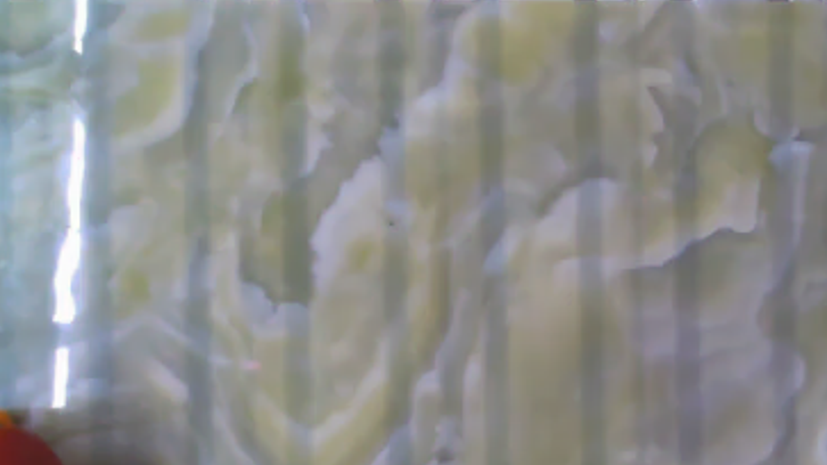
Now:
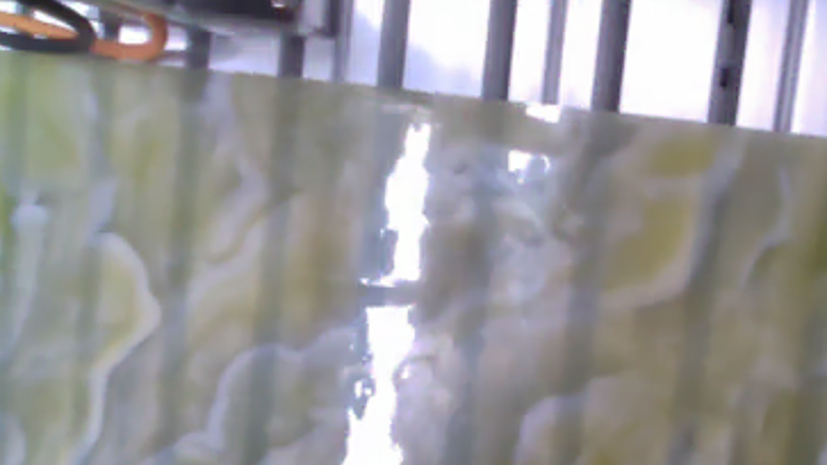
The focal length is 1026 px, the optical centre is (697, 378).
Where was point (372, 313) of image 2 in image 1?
out of view
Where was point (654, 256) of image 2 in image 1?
[153, 104]
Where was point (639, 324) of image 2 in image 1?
[148, 160]
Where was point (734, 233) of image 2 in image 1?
[216, 77]
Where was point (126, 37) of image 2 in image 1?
out of view
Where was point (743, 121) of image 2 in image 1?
out of view
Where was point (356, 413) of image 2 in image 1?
out of view
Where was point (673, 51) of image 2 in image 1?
out of view
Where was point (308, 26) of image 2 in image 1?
out of view
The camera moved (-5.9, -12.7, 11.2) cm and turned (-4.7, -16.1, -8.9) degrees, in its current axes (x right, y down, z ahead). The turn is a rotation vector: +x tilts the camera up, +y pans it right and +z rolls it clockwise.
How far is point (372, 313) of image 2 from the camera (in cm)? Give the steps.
Match in image 1: out of view, so can't triangulate
Estimated depth ≈ 35.6 cm
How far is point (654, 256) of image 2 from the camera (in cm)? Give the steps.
Match in image 1: (153, 104)
Lens distortion: small
Without the rotation = (153, 104) rotated by (4.7, 16.1, 8.9) degrees = (522, -13)
Parallax in y = -13 − 256 = -269 px
Pixels from centre = -13 − 378 = -391 px
Depth = (focal length × move down − pixels from centre × move ahead) ÷ parallax = (1026 × (-12.7) − (-391) × 11.2) ÷ (-269) = (-13030.2 − (-4379.2)) ÷ (-269) = -8651 ÷ (-269) = 32.2 cm
